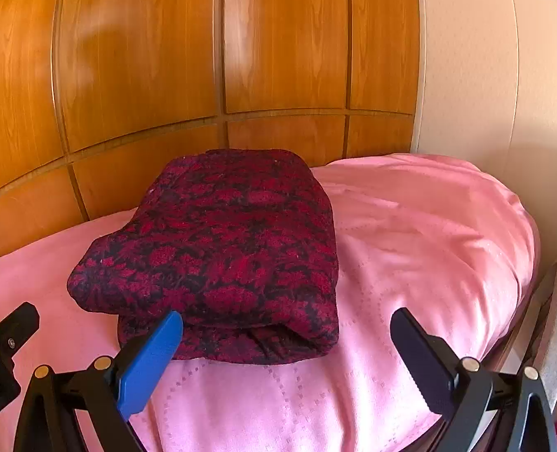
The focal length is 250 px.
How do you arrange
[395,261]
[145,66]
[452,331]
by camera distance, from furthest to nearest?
[145,66] > [395,261] > [452,331]

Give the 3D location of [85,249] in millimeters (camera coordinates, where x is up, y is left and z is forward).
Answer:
(-38, 368, 380)

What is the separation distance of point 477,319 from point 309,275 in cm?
26.8

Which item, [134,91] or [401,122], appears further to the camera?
[401,122]

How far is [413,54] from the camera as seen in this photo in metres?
0.719

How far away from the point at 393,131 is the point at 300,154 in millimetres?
434

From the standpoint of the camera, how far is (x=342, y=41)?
59.8 centimetres

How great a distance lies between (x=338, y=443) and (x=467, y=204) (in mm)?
550

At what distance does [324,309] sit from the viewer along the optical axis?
20.0 centimetres

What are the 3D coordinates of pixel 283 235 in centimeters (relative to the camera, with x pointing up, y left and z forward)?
(-0.8, -0.5, 23.5)

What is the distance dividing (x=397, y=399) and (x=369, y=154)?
0.841 metres

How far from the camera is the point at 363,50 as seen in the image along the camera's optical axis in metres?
0.640

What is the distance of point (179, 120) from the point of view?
53.4cm

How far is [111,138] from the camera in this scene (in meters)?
0.471

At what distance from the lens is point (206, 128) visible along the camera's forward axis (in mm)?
576

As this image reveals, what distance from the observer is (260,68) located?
55.3 centimetres

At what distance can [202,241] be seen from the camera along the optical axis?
215 millimetres

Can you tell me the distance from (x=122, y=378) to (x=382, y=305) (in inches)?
11.14

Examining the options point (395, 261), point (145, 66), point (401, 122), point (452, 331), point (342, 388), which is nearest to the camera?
point (342, 388)

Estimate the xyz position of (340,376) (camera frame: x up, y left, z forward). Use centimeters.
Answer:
(-14.3, -5.9, 20.6)

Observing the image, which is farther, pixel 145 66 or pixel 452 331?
pixel 145 66

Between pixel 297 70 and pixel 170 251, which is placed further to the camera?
pixel 297 70

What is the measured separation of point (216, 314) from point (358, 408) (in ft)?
0.511
